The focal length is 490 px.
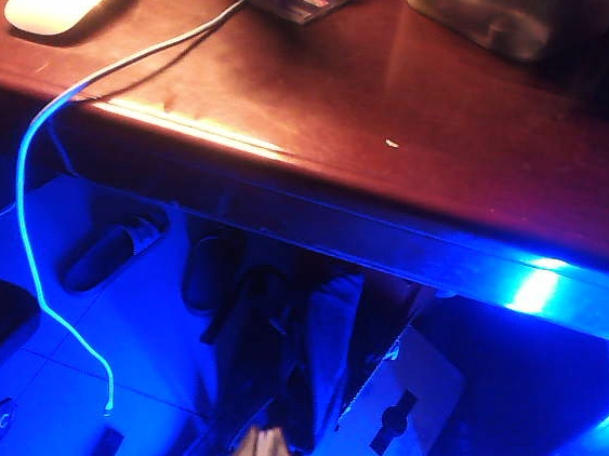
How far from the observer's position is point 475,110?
1.131 ft

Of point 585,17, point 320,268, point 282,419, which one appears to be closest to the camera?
point 585,17

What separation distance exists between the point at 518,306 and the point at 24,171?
322mm

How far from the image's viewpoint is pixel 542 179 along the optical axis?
297mm

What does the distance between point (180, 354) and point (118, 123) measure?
840 mm

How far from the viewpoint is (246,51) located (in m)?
0.371

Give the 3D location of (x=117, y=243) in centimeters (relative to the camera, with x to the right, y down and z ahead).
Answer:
(-44.6, 3.8, 118.2)

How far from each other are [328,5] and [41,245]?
1050 millimetres

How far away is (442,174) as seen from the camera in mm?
293

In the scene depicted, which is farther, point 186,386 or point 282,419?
point 186,386

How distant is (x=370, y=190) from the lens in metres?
0.279

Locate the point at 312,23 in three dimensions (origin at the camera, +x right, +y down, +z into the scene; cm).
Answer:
(0.6, -17.0, 41.4)

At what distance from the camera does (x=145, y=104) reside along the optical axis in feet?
1.023

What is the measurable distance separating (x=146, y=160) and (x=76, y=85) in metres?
0.063

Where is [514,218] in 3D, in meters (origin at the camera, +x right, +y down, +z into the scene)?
(0.117, -0.005, 0.272)

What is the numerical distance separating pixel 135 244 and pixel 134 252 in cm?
1.9

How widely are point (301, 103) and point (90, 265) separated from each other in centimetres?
97.0

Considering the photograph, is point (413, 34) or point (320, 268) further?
point (320, 268)

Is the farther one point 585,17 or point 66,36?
point 585,17

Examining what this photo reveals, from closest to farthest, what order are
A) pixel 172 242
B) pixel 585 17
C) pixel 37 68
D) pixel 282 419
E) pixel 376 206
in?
1. pixel 376 206
2. pixel 37 68
3. pixel 585 17
4. pixel 282 419
5. pixel 172 242

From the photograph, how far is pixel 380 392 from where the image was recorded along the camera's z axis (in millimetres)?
811

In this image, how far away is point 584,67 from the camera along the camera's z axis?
407 millimetres

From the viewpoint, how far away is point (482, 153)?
0.310 meters
